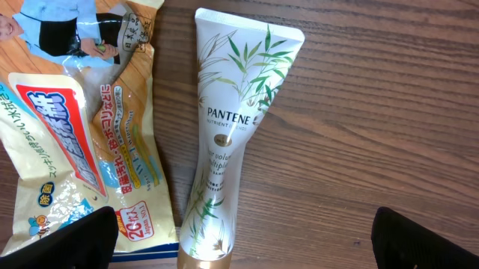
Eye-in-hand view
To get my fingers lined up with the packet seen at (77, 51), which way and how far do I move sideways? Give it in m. left: 0.094 m
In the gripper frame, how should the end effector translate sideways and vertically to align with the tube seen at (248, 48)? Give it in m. right: 0.006 m; up: 0.053 m
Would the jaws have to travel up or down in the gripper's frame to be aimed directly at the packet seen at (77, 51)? up
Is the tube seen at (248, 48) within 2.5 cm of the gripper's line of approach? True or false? false
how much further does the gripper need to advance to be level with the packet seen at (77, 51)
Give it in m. 0.076 m
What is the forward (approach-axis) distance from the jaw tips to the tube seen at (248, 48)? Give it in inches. 4.0 in
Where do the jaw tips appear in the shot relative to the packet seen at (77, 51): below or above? below
